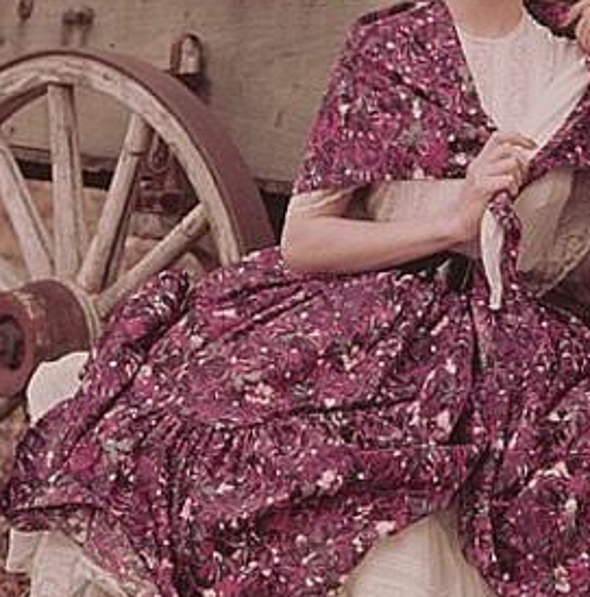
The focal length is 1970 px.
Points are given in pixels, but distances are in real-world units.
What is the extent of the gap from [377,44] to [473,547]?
90 centimetres

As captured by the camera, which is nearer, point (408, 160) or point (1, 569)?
point (408, 160)

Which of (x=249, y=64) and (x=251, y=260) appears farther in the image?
(x=249, y=64)

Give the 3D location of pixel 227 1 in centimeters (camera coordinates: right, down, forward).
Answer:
(-15, -66, 437)

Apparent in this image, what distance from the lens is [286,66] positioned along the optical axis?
4.24m

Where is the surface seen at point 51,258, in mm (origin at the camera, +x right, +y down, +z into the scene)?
(-551, -92, 4505)

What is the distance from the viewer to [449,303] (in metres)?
3.33

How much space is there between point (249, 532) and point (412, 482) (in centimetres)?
27

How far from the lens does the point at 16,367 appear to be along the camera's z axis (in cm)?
431

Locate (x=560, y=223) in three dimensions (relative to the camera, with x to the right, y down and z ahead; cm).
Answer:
(48, -14, 351)

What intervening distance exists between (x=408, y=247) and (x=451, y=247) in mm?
82

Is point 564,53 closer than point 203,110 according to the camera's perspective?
Yes

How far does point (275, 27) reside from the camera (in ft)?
14.0

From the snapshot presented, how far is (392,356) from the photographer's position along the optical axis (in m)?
3.25

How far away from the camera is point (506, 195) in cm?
322

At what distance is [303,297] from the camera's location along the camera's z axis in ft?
11.3

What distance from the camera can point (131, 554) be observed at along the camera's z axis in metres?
3.23

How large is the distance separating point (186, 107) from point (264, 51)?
0.27 metres

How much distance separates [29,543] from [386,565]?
0.82 m

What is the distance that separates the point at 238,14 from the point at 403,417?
1.46m

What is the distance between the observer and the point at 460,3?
3.41 m
